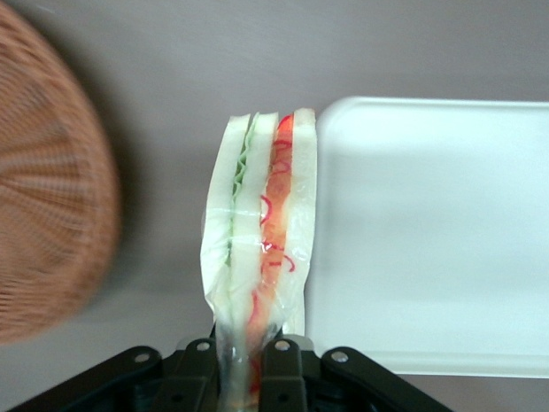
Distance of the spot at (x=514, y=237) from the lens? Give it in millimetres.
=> 305
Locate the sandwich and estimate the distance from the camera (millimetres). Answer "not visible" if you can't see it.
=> (x=263, y=226), 140 millimetres
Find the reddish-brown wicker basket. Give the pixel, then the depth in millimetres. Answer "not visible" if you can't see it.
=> (x=37, y=206), 298 millimetres
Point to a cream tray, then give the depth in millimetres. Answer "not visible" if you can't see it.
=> (x=436, y=232), 307 millimetres
